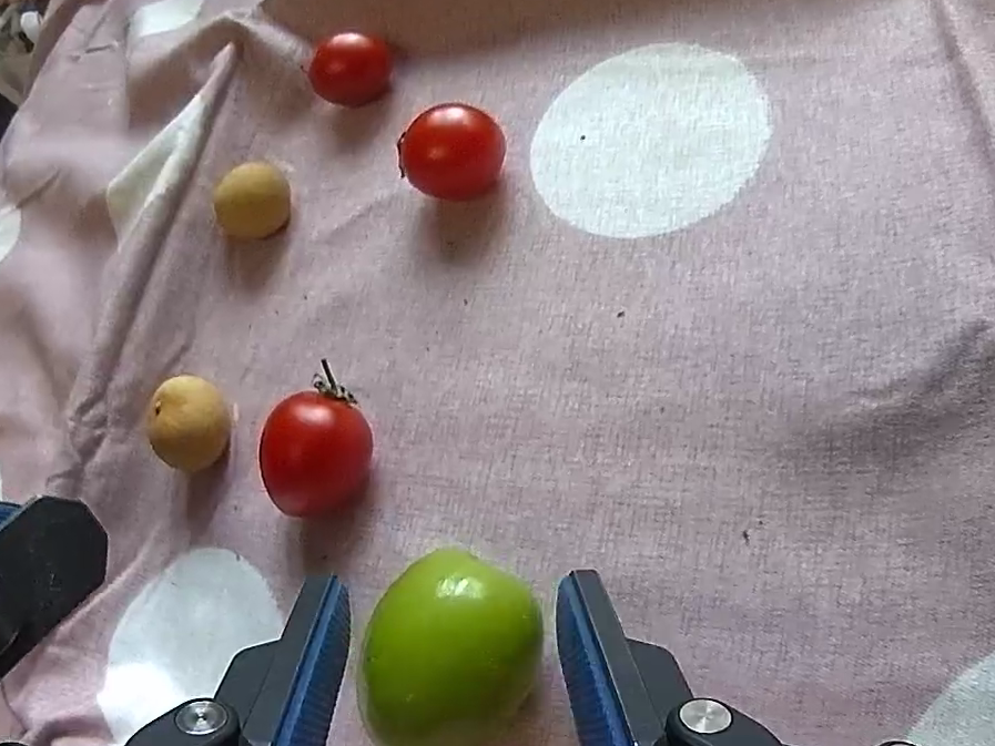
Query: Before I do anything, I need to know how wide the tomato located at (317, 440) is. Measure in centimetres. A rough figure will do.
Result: Roughly 3 centimetres.
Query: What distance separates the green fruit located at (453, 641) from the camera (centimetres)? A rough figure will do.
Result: That's 11 centimetres.
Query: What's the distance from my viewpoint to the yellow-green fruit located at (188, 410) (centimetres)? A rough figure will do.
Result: Approximately 18 centimetres.
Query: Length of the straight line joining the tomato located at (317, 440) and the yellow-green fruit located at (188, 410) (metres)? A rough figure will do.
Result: 0.05 metres
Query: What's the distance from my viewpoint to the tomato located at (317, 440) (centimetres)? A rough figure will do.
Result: Roughly 15 centimetres.
